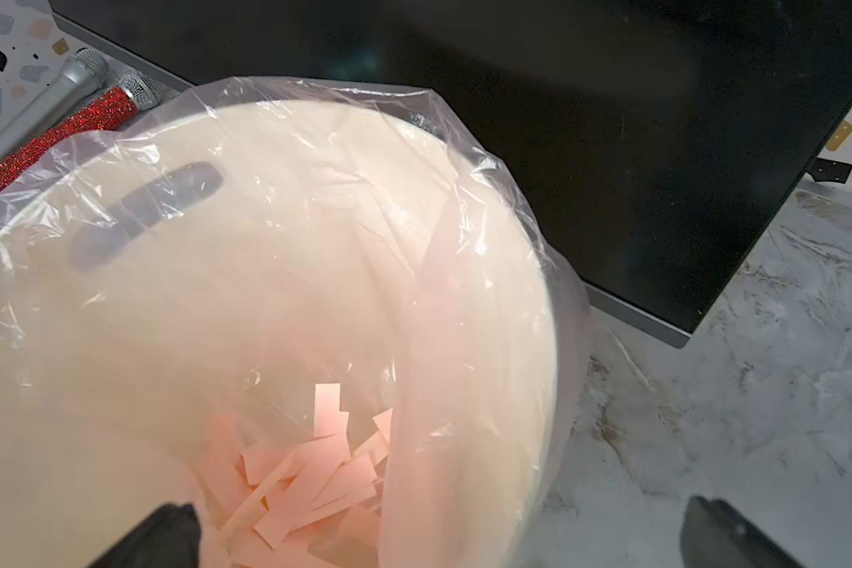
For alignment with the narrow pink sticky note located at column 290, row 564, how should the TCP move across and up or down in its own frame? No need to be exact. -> left 103 millimeters and down 240 millimeters
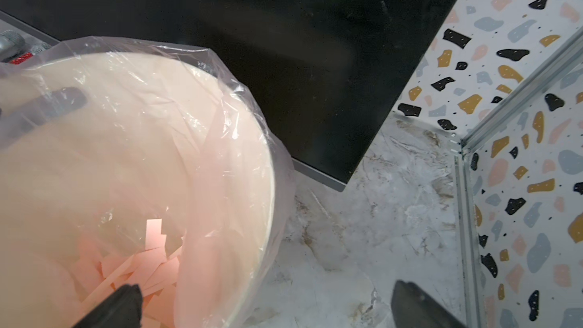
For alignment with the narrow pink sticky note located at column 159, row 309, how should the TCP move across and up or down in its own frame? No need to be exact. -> left 137 millimeters and down 227 millimeters
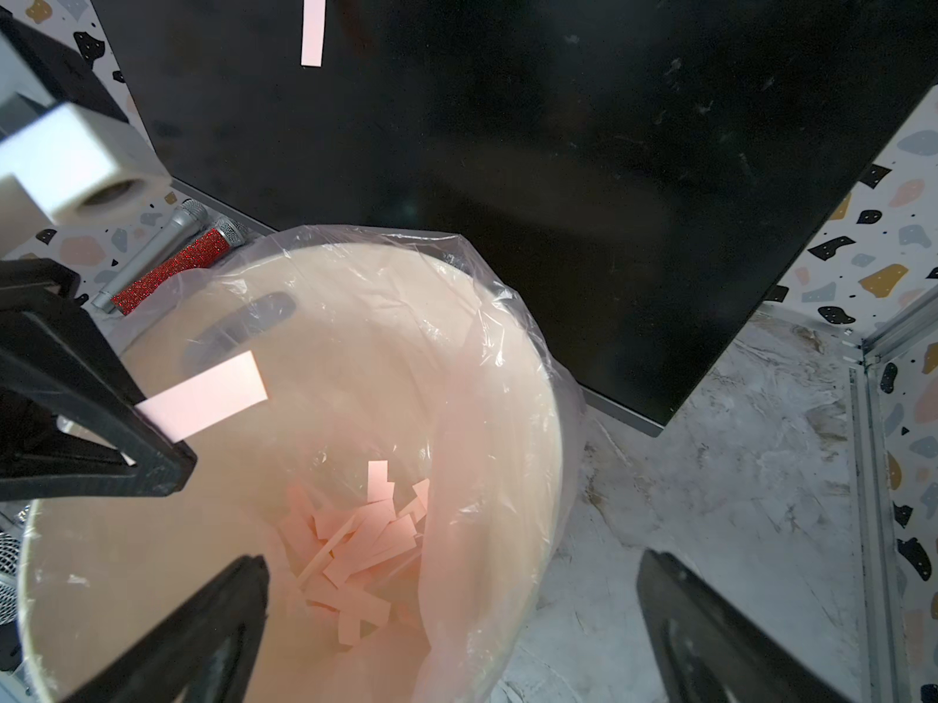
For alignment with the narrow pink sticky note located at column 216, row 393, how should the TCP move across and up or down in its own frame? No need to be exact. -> left 95 millimeters and up 5 millimeters
